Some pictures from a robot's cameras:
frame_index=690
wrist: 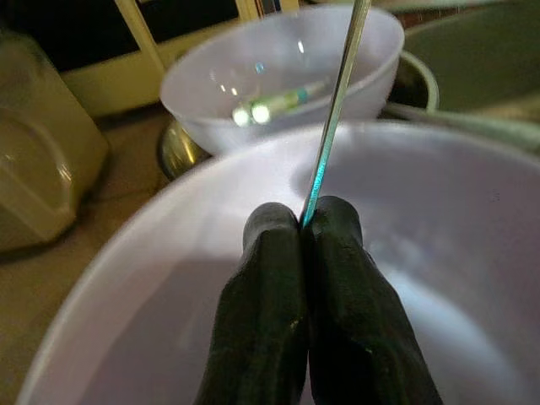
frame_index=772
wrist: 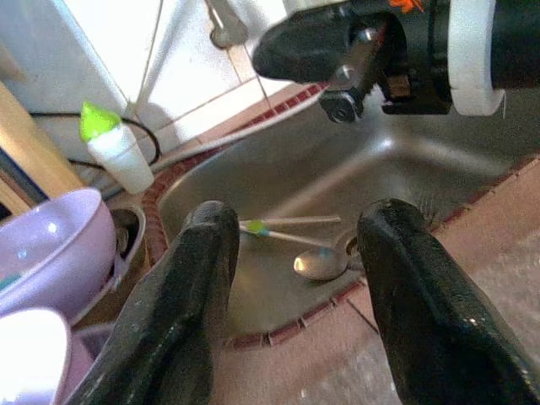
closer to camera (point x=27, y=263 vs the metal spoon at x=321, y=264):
point x=27, y=263
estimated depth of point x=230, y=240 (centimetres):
9.2
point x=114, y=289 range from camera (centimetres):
22.3
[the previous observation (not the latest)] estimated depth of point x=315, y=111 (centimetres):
14.5
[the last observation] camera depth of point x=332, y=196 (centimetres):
51.6
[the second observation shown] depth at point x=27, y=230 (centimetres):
30.0
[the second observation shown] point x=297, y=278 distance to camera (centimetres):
42.1
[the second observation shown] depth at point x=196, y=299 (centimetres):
6.2
